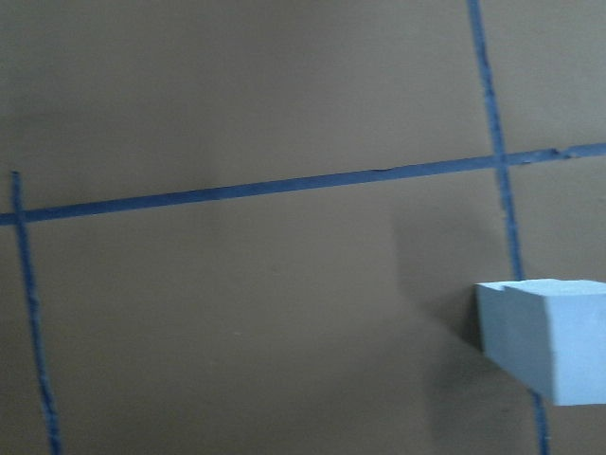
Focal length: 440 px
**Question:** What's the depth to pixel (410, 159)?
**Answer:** approximately 36.3 centimeters

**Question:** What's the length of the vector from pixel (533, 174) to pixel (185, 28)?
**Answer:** approximately 31.1 centimeters

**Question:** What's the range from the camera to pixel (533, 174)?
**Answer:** approximately 36.3 centimeters

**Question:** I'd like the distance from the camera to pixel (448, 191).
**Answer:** approximately 36.3 centimeters

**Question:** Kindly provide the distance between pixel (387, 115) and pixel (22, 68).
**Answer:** approximately 30.5 centimeters

